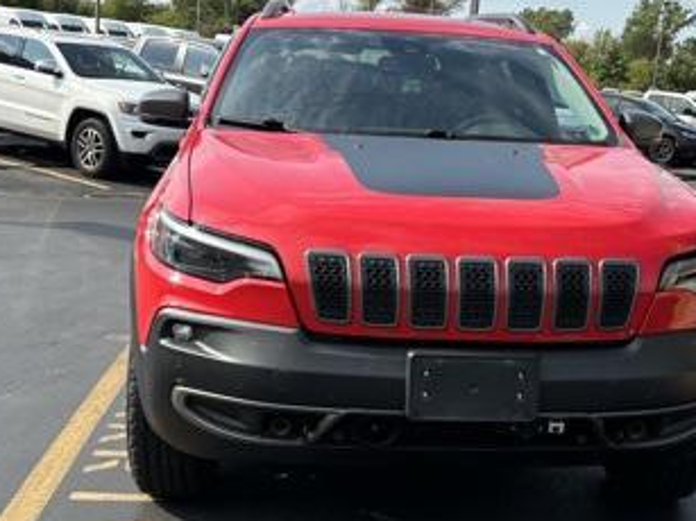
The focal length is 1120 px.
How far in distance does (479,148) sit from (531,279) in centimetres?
111

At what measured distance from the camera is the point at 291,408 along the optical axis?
3.22 m

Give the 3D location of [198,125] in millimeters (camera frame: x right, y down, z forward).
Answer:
(-589, -532, 4497)

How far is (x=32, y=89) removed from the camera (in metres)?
15.5

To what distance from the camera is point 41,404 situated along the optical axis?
5.30m

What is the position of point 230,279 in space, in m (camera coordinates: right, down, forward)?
(-0.35, 0.06, 3.35)

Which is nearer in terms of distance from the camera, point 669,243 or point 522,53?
point 669,243

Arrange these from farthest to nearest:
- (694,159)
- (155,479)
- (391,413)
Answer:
(694,159) → (155,479) → (391,413)

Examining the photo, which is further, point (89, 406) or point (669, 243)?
point (89, 406)

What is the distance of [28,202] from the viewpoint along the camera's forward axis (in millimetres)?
12278

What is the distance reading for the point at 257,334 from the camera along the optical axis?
129 inches

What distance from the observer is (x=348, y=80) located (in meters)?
4.77

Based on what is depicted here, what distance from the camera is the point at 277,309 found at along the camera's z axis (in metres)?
3.28

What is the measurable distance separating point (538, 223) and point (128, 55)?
1333 centimetres

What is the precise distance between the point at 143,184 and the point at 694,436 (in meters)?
12.0

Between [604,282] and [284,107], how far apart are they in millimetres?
1762

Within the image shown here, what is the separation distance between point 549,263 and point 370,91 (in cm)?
167

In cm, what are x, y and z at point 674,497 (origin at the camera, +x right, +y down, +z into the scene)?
(124, 90, 417)

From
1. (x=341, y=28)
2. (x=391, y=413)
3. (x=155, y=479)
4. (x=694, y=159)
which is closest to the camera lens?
(x=391, y=413)

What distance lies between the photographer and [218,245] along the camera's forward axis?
133 inches

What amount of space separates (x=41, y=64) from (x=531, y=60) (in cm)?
1140

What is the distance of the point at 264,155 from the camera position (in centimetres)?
394

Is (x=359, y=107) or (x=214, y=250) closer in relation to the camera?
(x=214, y=250)
